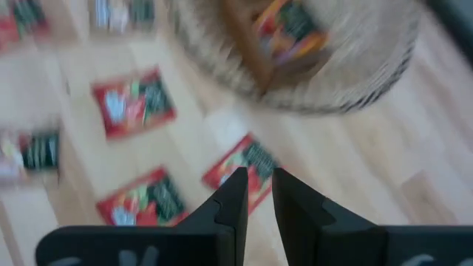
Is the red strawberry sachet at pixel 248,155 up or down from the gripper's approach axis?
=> down
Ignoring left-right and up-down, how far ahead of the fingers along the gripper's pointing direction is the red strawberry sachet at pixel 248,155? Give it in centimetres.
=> 15.6cm
